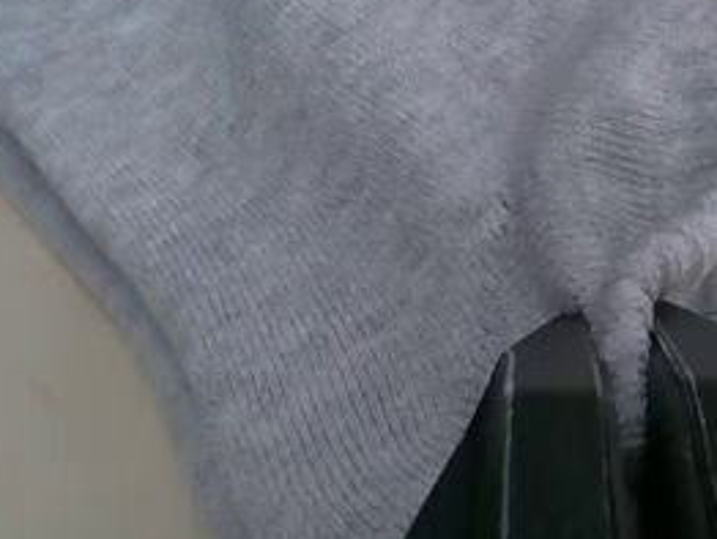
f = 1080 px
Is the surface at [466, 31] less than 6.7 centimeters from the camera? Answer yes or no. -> No.
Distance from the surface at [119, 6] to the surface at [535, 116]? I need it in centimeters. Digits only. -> 9.5
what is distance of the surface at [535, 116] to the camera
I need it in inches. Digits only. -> 4.4
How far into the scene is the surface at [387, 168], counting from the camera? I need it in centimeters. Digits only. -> 12.3
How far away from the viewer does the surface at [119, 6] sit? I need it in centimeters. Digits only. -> 18.3
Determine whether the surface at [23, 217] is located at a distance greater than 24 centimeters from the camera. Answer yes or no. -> No.
